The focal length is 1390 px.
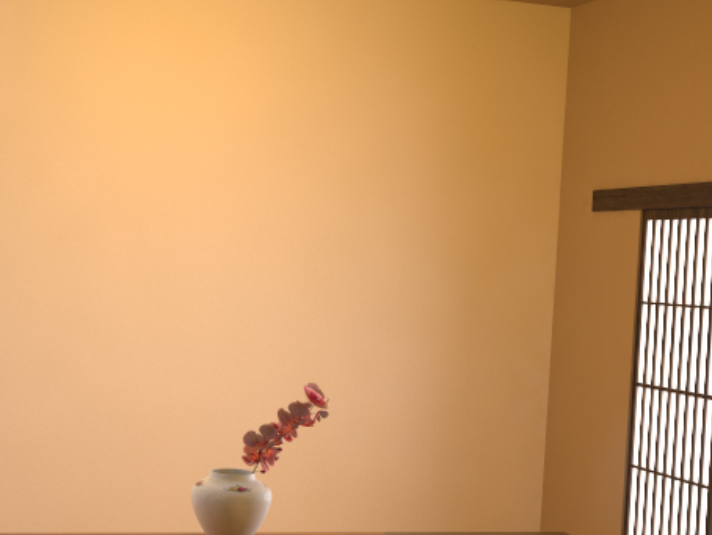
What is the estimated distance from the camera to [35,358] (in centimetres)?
638

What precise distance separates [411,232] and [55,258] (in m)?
1.78

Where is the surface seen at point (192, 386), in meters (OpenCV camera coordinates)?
(-0.79, 0.57, 6.64)

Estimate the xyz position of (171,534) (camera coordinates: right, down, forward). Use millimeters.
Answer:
(-439, 635, 3281)

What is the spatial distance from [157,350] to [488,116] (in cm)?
207

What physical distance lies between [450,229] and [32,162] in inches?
83.5

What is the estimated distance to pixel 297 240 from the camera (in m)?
6.81

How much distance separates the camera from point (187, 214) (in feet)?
21.7

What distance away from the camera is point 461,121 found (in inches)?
279

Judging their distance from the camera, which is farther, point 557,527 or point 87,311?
point 557,527

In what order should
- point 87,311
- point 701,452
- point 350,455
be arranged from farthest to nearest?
point 350,455 > point 87,311 > point 701,452

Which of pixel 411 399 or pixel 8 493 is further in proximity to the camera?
pixel 411 399

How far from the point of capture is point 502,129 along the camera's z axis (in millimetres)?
7173

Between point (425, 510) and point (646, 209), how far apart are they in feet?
6.17

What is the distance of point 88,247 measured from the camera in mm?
6461

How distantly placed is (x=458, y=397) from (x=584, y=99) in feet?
5.36

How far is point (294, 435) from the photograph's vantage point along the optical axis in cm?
329

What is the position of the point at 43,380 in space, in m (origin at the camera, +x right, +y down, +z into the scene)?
(-1.46, 0.53, 6.40)

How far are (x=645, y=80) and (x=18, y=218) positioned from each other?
9.78ft

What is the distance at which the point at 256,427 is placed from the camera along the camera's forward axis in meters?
6.75

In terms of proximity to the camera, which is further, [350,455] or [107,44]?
[350,455]

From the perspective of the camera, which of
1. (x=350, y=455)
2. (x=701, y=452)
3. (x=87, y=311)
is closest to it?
(x=701, y=452)

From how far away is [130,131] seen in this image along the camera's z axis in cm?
652
